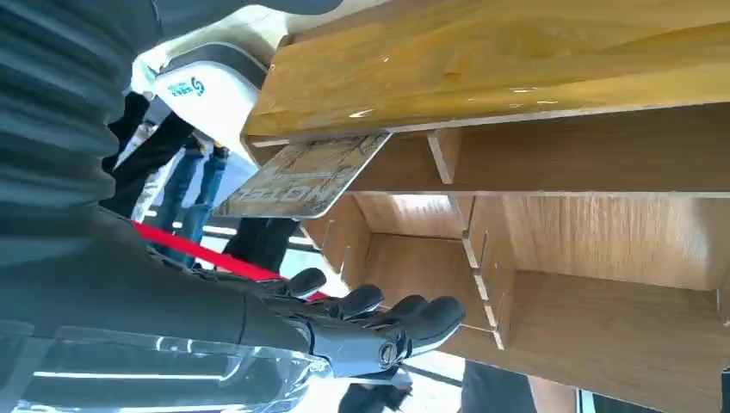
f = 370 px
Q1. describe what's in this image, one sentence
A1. A black robotic hand is next to a wooden unit with open compartments and a thin patterned panel sticking out, with people standing in the background.

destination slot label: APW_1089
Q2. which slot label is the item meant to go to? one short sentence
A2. It should go to slot APW_1089.

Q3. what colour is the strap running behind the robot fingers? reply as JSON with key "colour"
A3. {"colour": "red"}

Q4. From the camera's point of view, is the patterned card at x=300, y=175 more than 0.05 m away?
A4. yes

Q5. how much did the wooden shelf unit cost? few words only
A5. Can't tell from the photo.

